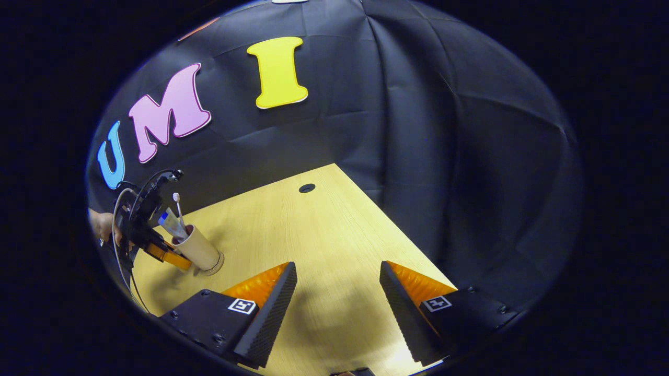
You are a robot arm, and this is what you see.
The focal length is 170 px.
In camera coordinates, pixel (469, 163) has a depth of 36 centimeters.
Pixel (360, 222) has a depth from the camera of 34 centimeters.
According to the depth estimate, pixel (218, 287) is 23 centimeters from the camera.
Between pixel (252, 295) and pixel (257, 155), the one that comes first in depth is pixel (252, 295).
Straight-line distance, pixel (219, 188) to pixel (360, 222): 54 centimeters.
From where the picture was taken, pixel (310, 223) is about 37 centimeters away.
